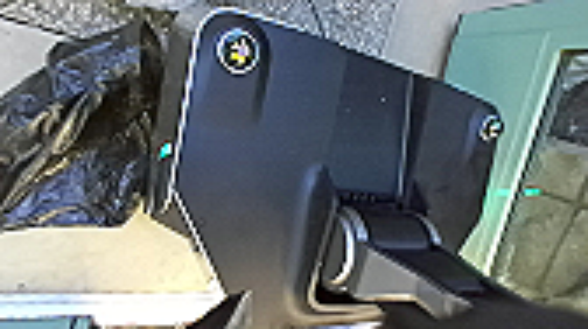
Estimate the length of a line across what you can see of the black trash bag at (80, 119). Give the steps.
Actual span ≈ 30.1 cm
Edge pixels: (80, 43), (80, 222)
Apparent span = 222 - 43 = 179 px
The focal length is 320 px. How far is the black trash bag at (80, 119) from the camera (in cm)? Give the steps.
Distance = focal length * actual span / apparent span = 320 * 30.1 / 179 = 53.8 cm
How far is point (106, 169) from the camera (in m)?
0.55
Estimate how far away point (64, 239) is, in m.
0.64
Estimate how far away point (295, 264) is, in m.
0.48
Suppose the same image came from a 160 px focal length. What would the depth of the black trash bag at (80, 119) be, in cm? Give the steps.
Distance = focal length * actual span / apparent span = 160 * 30.1 / 179 = 26.9 cm
